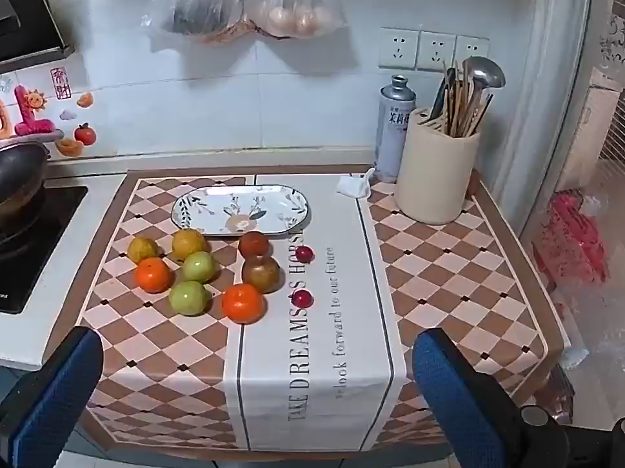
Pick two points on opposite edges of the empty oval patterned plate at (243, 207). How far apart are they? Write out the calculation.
Physical size ≈ 28.7 cm
Edge pixels: (171, 211), (309, 210)
Size in the image = √((309 − 171)² + (211 − 210)²) = 138 px
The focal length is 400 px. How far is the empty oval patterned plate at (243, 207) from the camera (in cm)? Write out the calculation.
Distance = focal length × physical size / size in the image = 400 × 28.7 / 138 = 83.2 cm
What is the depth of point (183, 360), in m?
0.576
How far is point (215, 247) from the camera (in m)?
0.765
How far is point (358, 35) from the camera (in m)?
0.767
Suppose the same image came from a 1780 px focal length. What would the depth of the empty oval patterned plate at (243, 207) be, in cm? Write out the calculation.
Distance = focal length × physical size / size in the image = 1780 × 28.7 / 138 = 370.2 cm
